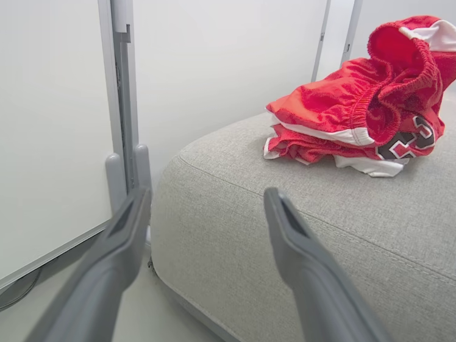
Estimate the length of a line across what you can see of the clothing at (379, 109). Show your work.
Physical span: about 14.1 cm
Edges: (345, 61), (413, 157)
Span in pixels = sqrt((413 - 345)^2 + (157 - 61)^2) = 118 px
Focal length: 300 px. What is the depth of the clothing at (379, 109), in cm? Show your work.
Depth = focal length * physical span / span in pixels = 300 * 14.1 / 118 = 35.8 cm
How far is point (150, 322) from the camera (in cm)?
57.1
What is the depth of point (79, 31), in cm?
51.9
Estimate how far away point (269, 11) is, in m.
0.970
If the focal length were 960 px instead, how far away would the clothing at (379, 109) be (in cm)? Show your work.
Depth = focal length * physical span / span in pixels = 960 * 14.1 / 118 = 114.7 cm
